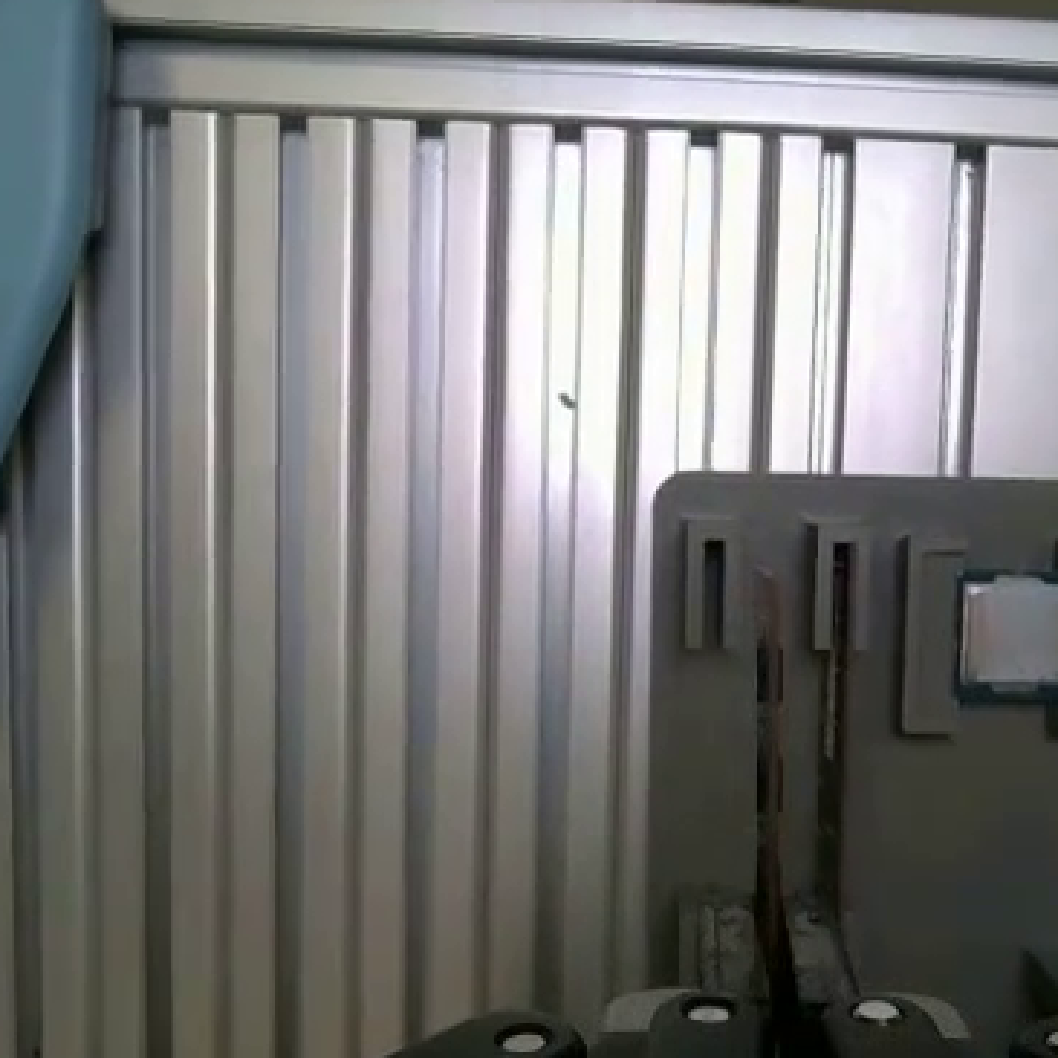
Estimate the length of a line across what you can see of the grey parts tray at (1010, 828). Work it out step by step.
Physical span ≈ 16.6 cm
Opposite edges: (988, 1030), (999, 484)
Span in pixels = sqrt((999 - 988)^2 + (1030 - 484)^2) = 546 px
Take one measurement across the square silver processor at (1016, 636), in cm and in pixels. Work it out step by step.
Physical span ≈ 3.4 cm
Opposite edges: (1016, 576), (1016, 692)
Span in pixels = 692 - 576 = 116 px
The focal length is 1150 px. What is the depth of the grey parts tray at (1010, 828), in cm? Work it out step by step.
Depth = focal length * physical span / span in pixels = 1150 * 16.6 / 546 = 35.0 cm
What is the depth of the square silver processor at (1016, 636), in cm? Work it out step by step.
Depth = focal length * physical span / span in pixels = 1150 * 3.4 / 116 = 33.7 cm
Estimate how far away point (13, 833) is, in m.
0.345
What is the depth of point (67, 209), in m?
0.299
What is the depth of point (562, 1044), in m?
0.108
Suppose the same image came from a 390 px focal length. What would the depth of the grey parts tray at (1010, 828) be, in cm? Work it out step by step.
Depth = focal length * physical span / span in pixels = 390 * 16.6 / 546 = 11.9 cm
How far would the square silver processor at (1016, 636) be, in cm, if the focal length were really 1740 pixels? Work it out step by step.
Depth = focal length * physical span / span in pixels = 1740 * 3.4 / 116 = 51.0 cm
